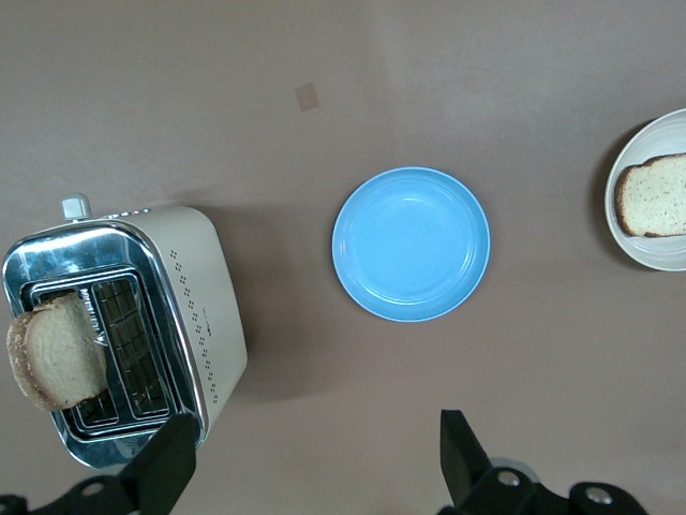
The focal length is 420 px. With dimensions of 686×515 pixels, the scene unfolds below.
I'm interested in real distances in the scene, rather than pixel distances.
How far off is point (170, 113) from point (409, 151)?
0.30 meters

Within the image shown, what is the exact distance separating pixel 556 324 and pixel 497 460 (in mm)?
224

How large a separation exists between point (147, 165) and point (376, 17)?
0.34m

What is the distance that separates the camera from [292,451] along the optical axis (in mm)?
618

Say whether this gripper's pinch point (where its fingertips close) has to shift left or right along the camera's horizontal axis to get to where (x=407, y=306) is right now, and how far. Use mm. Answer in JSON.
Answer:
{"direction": "right", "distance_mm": 92}

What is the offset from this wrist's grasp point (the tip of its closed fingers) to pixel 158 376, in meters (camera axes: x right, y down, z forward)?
(-0.181, 0.053, 0.254)

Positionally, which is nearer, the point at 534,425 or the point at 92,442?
the point at 92,442

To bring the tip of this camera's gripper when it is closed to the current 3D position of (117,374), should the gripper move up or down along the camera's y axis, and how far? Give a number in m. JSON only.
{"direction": "down", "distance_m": 0.047}

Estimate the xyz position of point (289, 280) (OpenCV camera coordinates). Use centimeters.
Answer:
(-7.6, 2.5, 56.2)

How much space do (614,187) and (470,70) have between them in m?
0.23

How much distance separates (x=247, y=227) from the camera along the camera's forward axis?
0.55 m

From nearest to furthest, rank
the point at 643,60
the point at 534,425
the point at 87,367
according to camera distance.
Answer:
the point at 87,367 → the point at 643,60 → the point at 534,425

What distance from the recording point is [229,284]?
0.54 meters

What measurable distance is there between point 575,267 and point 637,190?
11.8cm

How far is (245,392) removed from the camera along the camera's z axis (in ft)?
1.96

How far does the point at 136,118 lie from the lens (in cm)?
52.2

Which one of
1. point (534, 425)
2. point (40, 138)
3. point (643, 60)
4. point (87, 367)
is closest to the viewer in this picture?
point (87, 367)

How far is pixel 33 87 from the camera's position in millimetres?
516

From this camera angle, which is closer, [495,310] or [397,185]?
[397,185]

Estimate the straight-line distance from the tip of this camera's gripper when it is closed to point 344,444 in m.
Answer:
0.50

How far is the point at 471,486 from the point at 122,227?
1.178 feet

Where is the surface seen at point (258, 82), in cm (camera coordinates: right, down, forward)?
(-10.8, -22.2, 51.0)

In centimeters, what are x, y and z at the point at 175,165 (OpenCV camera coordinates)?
(-22.1, -12.4, 53.3)

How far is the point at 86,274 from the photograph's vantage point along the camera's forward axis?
37.4cm

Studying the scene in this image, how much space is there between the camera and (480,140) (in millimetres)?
520

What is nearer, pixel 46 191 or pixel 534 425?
pixel 46 191

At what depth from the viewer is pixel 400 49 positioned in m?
0.50
